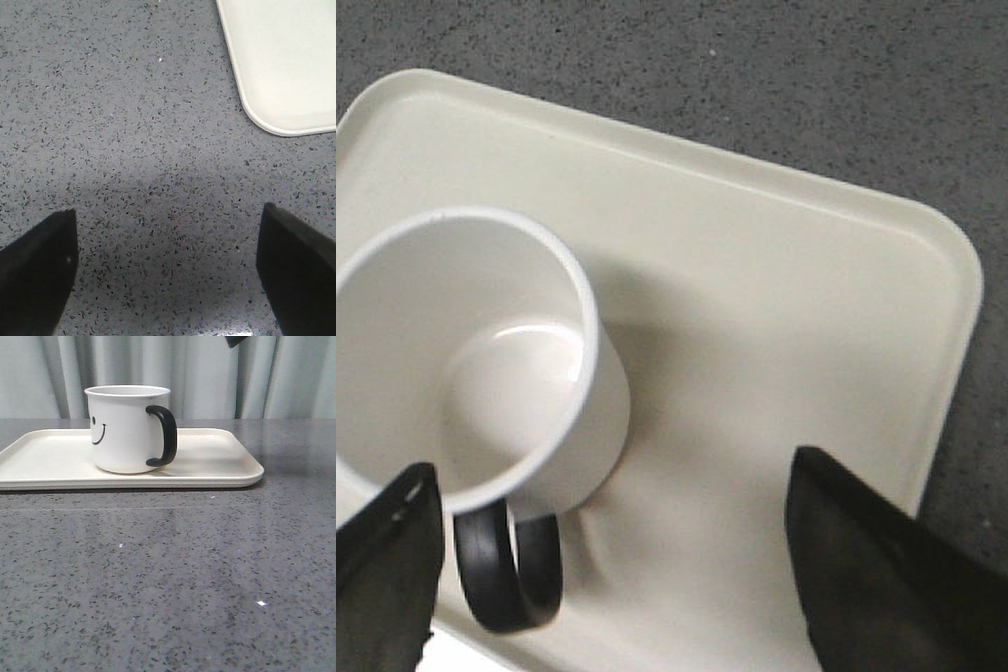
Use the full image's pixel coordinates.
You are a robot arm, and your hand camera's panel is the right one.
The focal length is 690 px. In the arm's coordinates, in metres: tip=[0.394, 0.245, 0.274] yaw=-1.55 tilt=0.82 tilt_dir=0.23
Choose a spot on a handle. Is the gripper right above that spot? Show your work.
Handle: at (508, 572)
Spot straight below the gripper: (717, 578)
Error right in the image ≈ -0.050 m
Error up in the image ≈ -0.003 m
Image right, in the arm's axes = (cos(yaw), sin(yaw)) = (cos(-1.55), sin(-1.55)) = (0.021, -1.000)
Image up, in the arm's axes = (-sin(yaw), cos(yaw)) = (1.000, 0.021)
Move = error right × image right + error up × image up = -0.050 × (0.021, -1.000) + (-0.003) × (1.000, 0.021) = (-0.004, 0.050) m
Goal = tip + move = (0.394, 0.245) + (-0.004, 0.050) = (0.390, 0.295) m
Length of the move = √((-0.004)² + 0.050²) = 0.050 m
Lined up (within 0.02 m)? 0.050 ≥ 0.02, so no
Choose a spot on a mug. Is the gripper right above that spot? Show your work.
Mug: at (445, 349)
Spot straight below the gripper: (717, 578)
Error right in the image ≈ -0.103 m
Error up in the image ≈ 0.091 m
Image right, in the arm's axes = (cos(yaw), sin(yaw)) = (cos(-1.55), sin(-1.55)) = (0.021, -1.000)
Image up, in the arm's axes = (-sin(yaw), cos(yaw)) = (1.000, 0.021)
Move = error right × image right + error up × image up = -0.103 × (0.021, -1.000) + 0.091 × (1.000, 0.021) = (0.089, 0.105) m
Goal = tip + move = (0.394, 0.245) + (0.089, 0.105) = (0.483, 0.350) m
Length of the move = √(0.089² + 0.105²) = 0.138 m
Lined up (within 0.02 m)? 0.138 ≥ 0.02, so no
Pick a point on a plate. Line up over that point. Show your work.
Plate: at (766, 322)
Spot straight below the gripper: (717, 578)
Error right in the image ≈ 0.028 m
Error up in the image ≈ 0.095 m
Image right, in the arm's axes = (cos(yaw), sin(yaw)) = (cos(-1.55), sin(-1.55)) = (0.021, -1.000)
Image up, in the arm's axes = (-sin(yaw), cos(yaw)) = (1.000, 0.021)
Move = error right × image right + error up × image up = 0.028 × (0.021, -1.000) + 0.095 × (1.000, 0.021) = (0.096, -0.026) m
Goal = tip + move = (0.394, 0.245) + (0.096, -0.026) = (0.490, 0.219) m
Length of the move = √(0.096² + (-0.026)²) = 0.099 m
Already lined up (within 0.02 m)? 0.099 ≥ 0.02, so no
